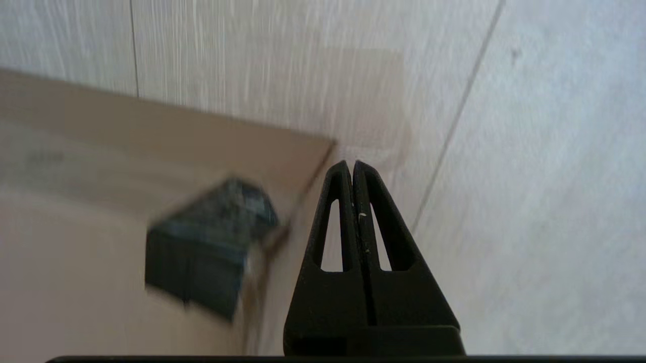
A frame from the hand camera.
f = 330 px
point 495,251 z-depth ... 21 cm
distance camera to point 434,188 ... 20 cm
point 618,280 depth (from camera) ... 20 cm
point 520,215 depth from viewpoint ... 20 cm
point 101,94/point 593,25 closer to camera ... Point 593,25
camera depth of point 583,204 ... 19 cm
